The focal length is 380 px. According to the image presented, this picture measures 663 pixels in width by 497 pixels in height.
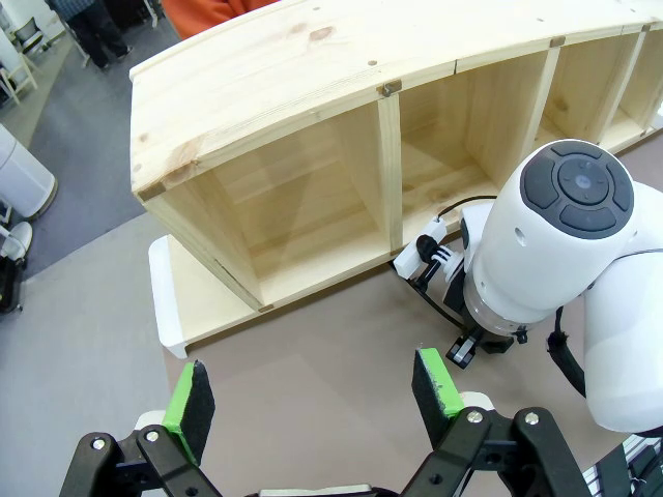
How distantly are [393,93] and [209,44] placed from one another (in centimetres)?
21.3

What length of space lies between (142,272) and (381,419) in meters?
1.377

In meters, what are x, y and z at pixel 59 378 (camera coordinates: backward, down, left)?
(-1.349, 0.577, 1.258)

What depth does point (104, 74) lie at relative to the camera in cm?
248.6

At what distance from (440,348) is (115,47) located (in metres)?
3.117

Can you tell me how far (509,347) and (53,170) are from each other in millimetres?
2745

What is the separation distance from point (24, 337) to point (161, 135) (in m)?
2.003

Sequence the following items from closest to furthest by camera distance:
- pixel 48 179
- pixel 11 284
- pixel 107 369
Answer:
pixel 107 369 < pixel 11 284 < pixel 48 179

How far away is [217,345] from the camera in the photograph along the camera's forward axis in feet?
1.799

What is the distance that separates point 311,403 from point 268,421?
6.7 cm

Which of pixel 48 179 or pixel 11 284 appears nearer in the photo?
pixel 11 284

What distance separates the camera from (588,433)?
38.9 cm

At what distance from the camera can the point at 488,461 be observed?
9.2cm

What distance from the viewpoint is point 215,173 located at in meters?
0.510

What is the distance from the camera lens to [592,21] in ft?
0.898

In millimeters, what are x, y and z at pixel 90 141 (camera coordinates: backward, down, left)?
(-2050, -745, 1589)

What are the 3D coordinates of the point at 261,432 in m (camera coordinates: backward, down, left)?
(-0.478, 0.249, 0.097)

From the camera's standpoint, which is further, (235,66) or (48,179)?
(48,179)

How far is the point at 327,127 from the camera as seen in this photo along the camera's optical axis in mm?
523

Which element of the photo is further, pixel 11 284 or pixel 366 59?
pixel 11 284

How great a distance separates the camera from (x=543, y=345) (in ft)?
1.516

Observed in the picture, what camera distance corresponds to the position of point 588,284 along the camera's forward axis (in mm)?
202

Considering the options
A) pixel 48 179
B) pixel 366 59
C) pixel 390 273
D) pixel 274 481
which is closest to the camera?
pixel 366 59
